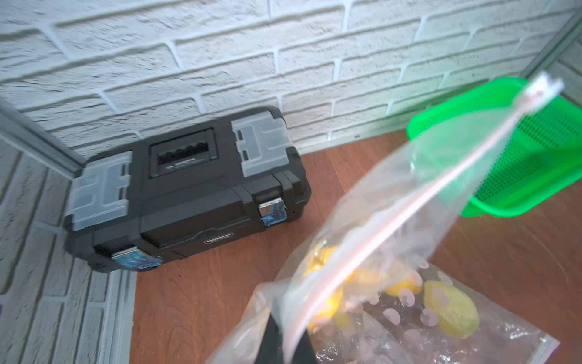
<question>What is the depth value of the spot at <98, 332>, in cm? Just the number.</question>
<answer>37.5</answer>
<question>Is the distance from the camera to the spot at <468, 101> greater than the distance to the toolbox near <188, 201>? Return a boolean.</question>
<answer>True</answer>
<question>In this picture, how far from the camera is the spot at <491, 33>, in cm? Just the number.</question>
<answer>46.5</answer>
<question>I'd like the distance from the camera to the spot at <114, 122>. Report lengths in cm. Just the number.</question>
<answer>43.0</answer>
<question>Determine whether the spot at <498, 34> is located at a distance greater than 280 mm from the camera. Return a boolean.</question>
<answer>True</answer>
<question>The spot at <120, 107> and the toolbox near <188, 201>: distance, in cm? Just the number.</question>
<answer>25.1</answer>
